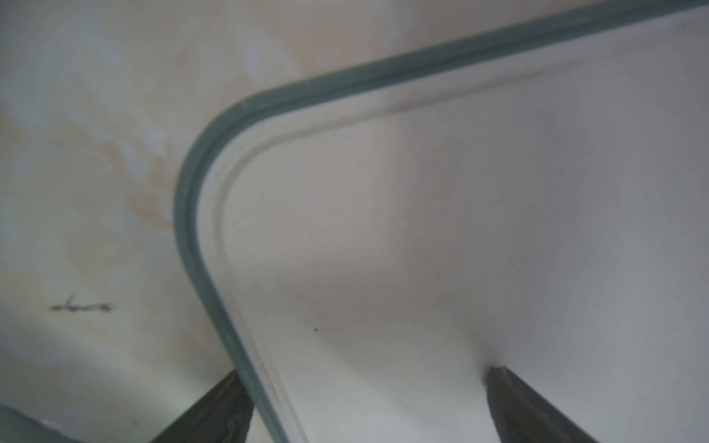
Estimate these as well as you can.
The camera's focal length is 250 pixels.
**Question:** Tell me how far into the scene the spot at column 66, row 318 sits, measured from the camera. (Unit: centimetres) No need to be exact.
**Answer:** 7 centimetres

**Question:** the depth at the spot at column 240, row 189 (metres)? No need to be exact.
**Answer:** 0.07 metres

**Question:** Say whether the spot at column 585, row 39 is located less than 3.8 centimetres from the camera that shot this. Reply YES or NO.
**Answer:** NO

